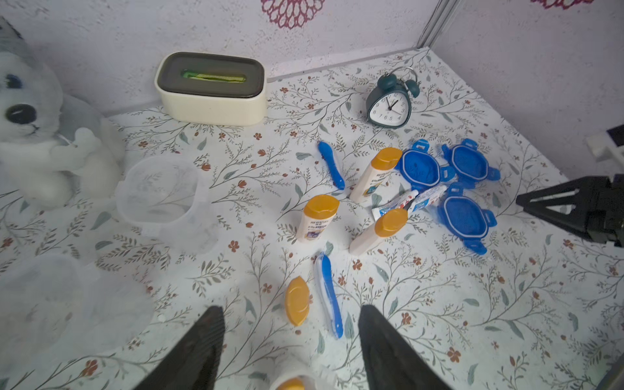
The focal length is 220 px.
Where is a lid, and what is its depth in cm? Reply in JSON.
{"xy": [321, 207], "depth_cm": 26.2}
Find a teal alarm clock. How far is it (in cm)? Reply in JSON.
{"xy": [388, 106], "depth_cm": 44.9}
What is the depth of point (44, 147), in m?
0.253
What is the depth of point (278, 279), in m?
0.327
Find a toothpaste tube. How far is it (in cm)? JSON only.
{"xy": [412, 201], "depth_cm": 40.3}
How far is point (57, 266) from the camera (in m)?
0.198
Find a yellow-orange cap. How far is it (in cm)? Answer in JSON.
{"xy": [393, 220], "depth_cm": 26.0}
